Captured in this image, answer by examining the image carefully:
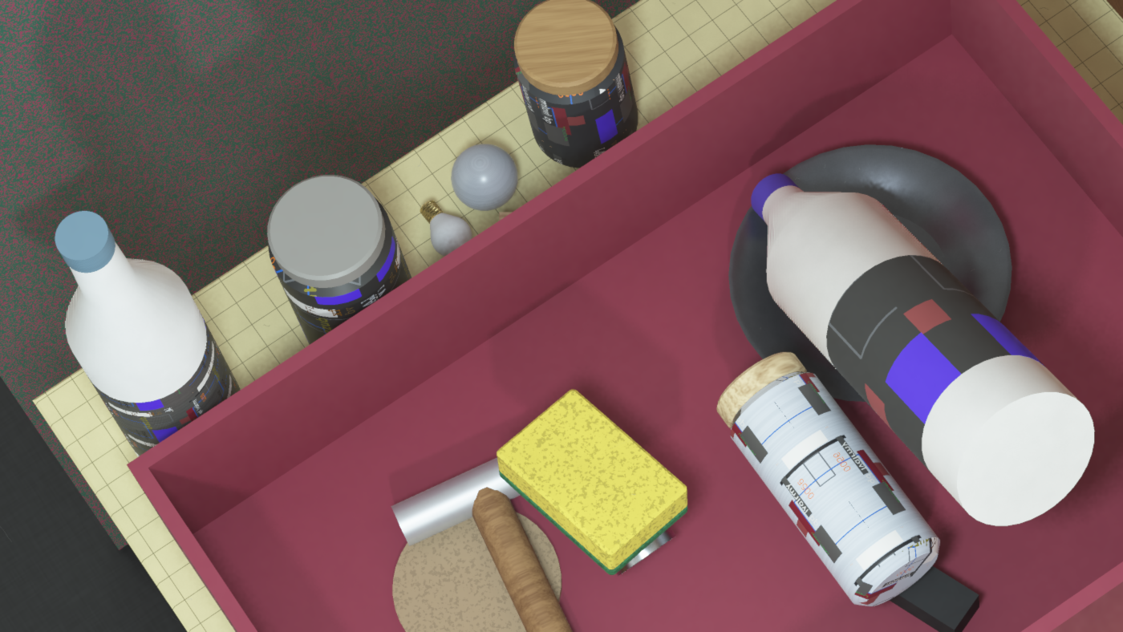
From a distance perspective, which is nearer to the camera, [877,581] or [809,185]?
[877,581]

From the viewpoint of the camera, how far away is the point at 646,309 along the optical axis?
222.9 cm

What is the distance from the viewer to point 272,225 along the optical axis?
6.955ft

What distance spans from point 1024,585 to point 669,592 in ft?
0.70

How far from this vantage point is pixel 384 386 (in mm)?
2199

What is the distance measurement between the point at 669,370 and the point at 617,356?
0.03m

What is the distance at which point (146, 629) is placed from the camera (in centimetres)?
299.2

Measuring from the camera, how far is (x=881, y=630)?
212.7 centimetres

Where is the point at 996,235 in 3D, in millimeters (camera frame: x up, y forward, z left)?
(50, 2198, -269)

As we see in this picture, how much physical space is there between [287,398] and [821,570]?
338mm

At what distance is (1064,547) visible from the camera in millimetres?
2134

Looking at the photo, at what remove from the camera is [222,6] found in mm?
2457

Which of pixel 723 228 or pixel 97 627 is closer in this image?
pixel 723 228

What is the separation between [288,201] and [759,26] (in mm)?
362

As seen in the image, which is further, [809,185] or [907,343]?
[809,185]

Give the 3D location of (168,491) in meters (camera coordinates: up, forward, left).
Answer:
(-0.105, 2.138, 0.237)

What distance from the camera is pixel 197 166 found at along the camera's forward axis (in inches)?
102.57
